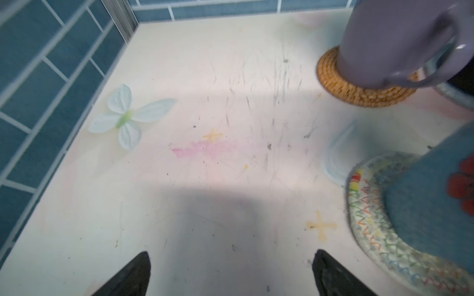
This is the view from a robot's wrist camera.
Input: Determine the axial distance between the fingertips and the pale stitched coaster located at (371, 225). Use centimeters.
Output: About 3.8 cm
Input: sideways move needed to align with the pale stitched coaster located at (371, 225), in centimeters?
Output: 11.8 cm right
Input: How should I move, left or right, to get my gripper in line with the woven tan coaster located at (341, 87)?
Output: Right
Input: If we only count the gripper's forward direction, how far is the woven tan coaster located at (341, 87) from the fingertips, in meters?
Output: About 0.156 m
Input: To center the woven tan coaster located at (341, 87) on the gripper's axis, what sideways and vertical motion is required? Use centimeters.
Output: 13.7 cm right; 7.2 cm up
